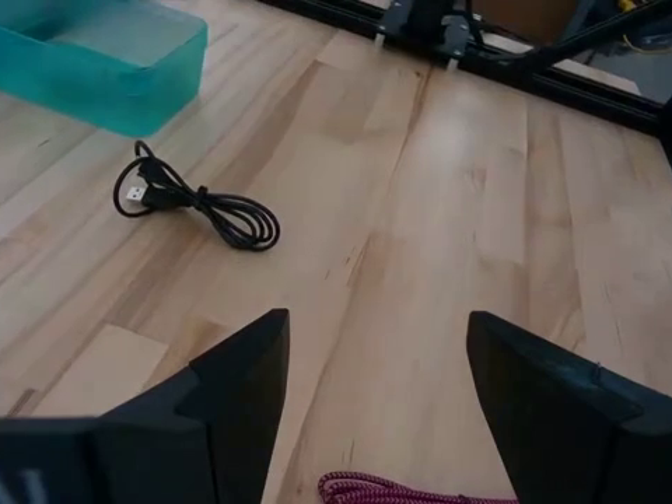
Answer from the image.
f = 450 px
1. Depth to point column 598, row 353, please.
around 34.5 centimeters
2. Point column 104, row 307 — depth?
around 28.8 centimeters
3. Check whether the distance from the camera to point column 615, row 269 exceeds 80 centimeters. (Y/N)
N
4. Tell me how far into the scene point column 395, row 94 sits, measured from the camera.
around 55.7 centimeters
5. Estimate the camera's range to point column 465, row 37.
around 64.2 centimeters
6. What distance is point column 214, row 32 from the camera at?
around 56.7 centimeters
